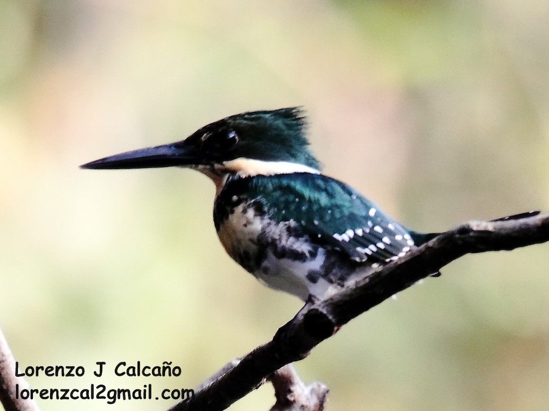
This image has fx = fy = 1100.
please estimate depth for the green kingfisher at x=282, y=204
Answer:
41.8 centimetres
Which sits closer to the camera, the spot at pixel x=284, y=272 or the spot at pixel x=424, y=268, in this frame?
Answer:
the spot at pixel x=424, y=268
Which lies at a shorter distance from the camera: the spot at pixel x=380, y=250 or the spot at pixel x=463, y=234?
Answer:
the spot at pixel x=463, y=234
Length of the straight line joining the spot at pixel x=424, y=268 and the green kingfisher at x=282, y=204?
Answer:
8.5 centimetres
